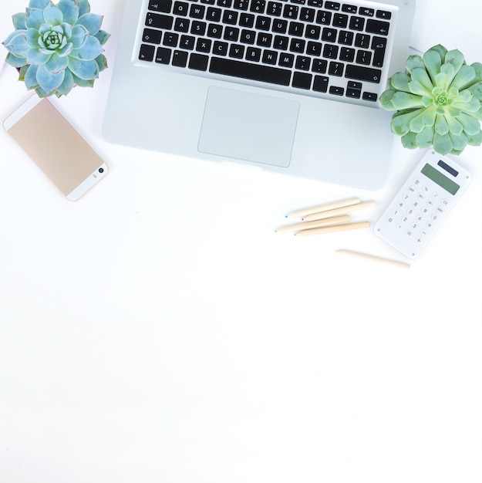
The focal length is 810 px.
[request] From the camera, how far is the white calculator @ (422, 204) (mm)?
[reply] 943
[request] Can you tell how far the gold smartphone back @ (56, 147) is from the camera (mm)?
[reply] 944
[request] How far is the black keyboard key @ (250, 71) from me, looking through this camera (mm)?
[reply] 918
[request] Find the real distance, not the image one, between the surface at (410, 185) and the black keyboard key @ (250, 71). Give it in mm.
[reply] 227
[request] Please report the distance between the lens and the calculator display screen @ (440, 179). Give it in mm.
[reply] 941
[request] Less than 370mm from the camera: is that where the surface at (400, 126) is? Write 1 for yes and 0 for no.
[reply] 0
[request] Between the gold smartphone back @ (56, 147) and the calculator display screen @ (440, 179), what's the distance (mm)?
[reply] 446
